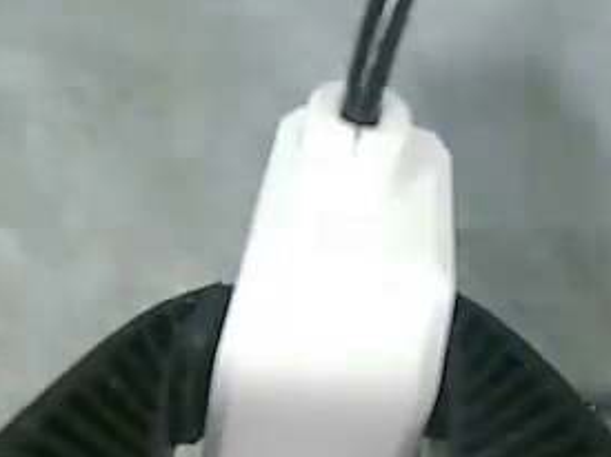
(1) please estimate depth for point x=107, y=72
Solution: It's about 13.8 cm away.
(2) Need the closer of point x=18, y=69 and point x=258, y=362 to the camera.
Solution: The closer one is point x=258, y=362.
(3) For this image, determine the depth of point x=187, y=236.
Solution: Around 15.0 cm.
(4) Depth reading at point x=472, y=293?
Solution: 15.6 cm from the camera.
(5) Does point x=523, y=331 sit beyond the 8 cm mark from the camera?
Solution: Yes
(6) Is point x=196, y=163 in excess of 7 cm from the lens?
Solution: Yes
